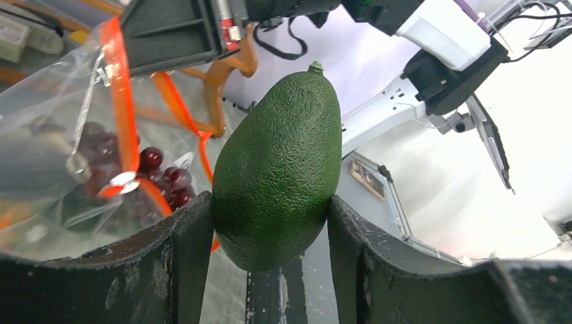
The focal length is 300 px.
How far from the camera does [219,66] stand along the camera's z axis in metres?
0.648

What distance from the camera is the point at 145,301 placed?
7.0cm

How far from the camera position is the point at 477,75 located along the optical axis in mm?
420

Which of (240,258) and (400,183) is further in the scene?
(400,183)

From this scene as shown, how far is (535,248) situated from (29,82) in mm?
2616

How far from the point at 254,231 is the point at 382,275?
0.237 feet

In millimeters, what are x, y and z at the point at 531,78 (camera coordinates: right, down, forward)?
(939, -318, 1145)

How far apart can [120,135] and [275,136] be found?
132 millimetres

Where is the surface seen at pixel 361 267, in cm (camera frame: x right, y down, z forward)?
(2.0, 2.8, 7.9)

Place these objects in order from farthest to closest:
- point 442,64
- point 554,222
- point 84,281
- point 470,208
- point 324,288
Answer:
point 554,222 > point 470,208 > point 324,288 > point 442,64 > point 84,281

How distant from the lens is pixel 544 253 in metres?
1.952

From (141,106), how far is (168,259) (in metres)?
0.532

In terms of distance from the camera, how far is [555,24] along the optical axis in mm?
624

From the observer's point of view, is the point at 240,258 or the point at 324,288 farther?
the point at 324,288

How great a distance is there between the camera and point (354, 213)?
114mm

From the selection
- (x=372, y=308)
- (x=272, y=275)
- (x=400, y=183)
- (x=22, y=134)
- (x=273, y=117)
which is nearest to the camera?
(x=372, y=308)

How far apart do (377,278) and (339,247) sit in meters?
0.044

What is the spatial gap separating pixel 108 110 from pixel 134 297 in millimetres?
166

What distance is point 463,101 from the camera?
18.24 inches

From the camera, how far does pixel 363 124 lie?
49.3 cm

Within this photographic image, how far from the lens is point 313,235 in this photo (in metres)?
0.138

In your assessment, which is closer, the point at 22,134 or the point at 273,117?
the point at 273,117

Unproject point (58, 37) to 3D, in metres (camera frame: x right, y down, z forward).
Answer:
(-0.360, -0.197, 0.472)
